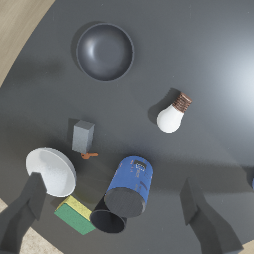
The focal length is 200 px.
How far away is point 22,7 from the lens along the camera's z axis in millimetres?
1103

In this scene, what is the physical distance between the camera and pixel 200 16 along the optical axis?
0.29 m

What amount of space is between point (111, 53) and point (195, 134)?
0.701ft

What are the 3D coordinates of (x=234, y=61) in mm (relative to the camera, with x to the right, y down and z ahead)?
(184, -110, 303)

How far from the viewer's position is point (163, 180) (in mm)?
427

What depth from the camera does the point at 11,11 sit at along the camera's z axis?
1129 mm

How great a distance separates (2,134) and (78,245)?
0.46 metres

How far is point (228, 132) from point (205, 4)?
232 mm

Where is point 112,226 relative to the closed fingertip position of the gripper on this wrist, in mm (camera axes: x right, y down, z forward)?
(-21, 185, 295)

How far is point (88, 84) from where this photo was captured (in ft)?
1.24

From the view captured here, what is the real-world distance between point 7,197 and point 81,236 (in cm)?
29.7

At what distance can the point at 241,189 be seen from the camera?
394mm

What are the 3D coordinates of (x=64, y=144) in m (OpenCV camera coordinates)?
(-0.143, 0.039, 0.447)

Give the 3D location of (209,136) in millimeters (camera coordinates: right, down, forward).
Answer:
(158, 18, 365)

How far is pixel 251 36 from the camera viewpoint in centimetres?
27.8

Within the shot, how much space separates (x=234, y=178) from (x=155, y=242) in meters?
0.30

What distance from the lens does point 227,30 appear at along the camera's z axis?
28.5 centimetres

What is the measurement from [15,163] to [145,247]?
0.46 meters

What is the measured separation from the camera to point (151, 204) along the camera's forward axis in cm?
46.2
